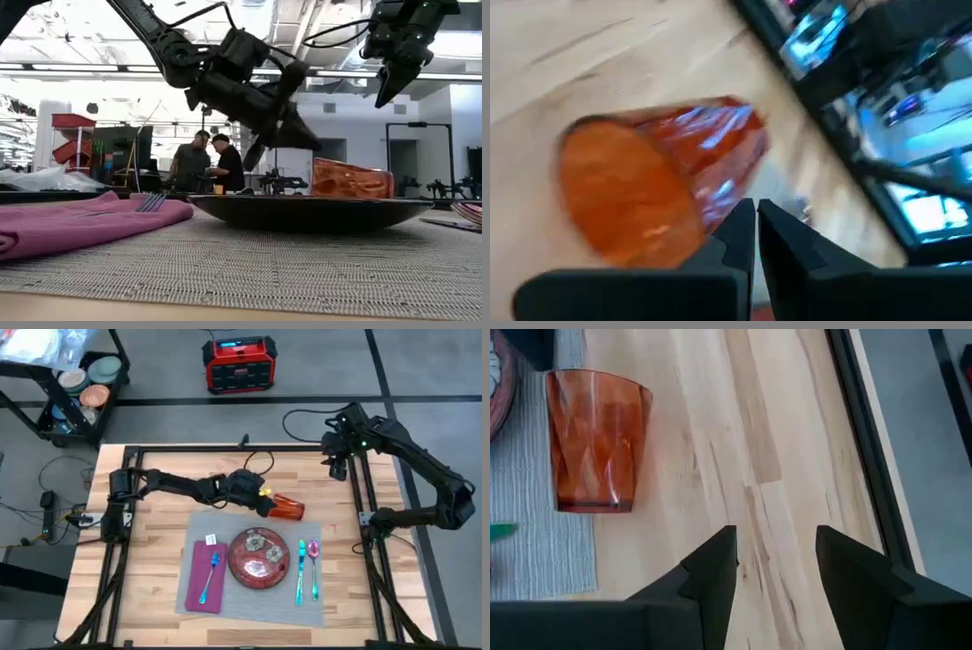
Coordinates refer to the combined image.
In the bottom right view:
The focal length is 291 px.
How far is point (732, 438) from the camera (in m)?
0.321
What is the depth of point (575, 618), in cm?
3.5
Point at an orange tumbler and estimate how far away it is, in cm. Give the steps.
Pixel: (595, 440)
Edge pixels: (599, 372), (599, 513)
Span in the image = 513 - 372 = 141 px
Real span ≈ 11.4 cm
Distance = focal length × real span / span in the image = 291 × 11.4 / 141 = 23.5 cm
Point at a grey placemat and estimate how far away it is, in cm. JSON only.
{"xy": [530, 552], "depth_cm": 28.0}
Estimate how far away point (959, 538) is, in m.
1.188
